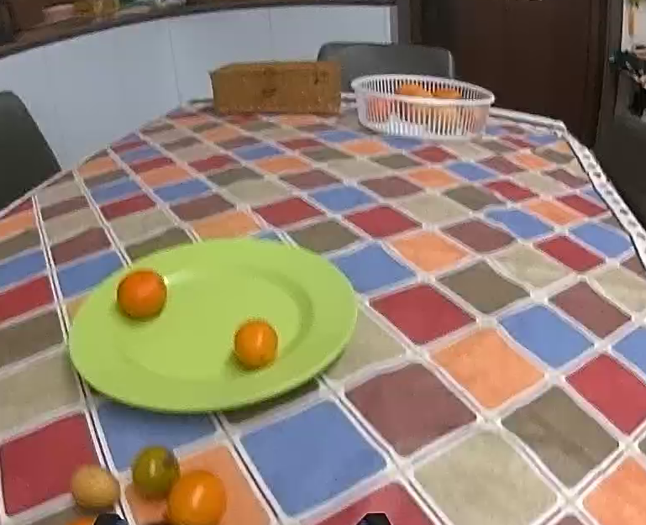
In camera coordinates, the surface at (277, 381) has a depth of 31.5 cm.
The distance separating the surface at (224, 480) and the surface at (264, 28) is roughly 198.2 cm.
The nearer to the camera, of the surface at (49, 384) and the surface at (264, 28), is the surface at (49, 384).
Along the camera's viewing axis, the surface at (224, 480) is 26.8 cm out.
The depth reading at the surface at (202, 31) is 196.9 cm.
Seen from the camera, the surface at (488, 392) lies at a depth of 33.5 cm.
